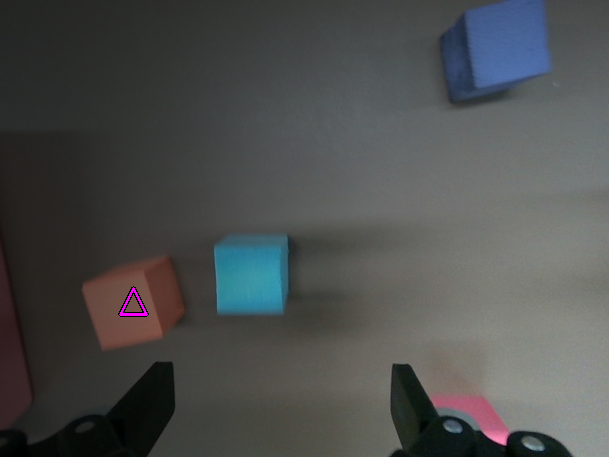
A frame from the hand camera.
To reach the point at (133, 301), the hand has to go left.
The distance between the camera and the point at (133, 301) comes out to 12.8 inches.
